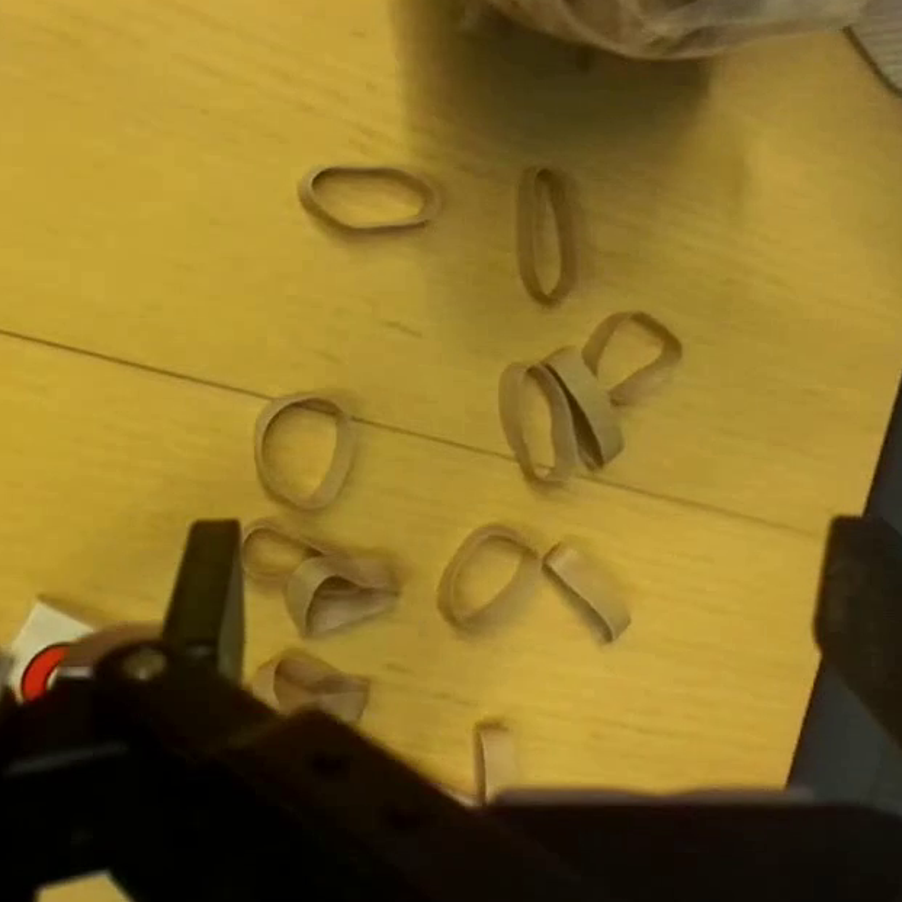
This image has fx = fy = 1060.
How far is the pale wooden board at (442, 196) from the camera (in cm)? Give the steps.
Actual size ≈ 16.0 cm
Edge pixels: (386, 424), (486, 25)
Size in pixels = √((486 - 386)² + (424 - 25)²) = 411 px
Distance = focal length · actual size / size in pixels = 1060 · 16.0 / 411 = 41.3 cm
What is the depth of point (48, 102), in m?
0.357
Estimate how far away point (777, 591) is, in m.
0.521
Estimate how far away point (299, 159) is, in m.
0.394
